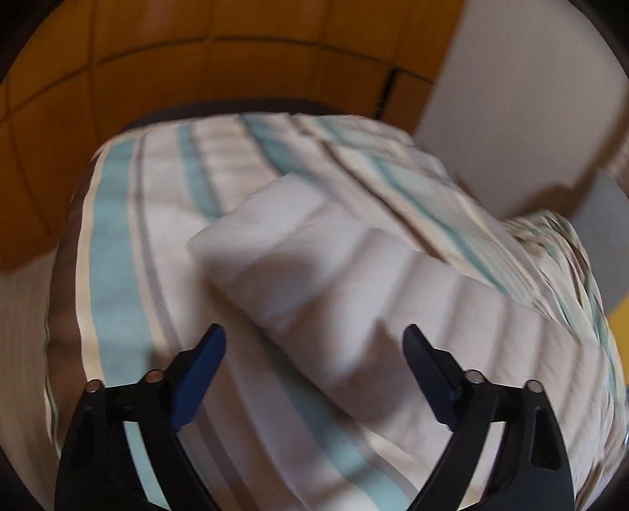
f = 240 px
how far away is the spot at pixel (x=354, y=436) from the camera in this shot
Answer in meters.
Its depth is about 0.116 m.
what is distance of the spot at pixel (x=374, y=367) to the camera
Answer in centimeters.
Depth: 13.1 cm.
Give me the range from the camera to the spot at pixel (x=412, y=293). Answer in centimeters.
That's 16.2 cm.
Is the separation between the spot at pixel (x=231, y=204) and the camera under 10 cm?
No.
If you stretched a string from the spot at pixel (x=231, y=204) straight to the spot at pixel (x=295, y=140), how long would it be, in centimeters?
That's roughly 15.9 cm.
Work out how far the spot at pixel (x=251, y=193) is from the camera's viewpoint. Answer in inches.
8.9 in from the camera.
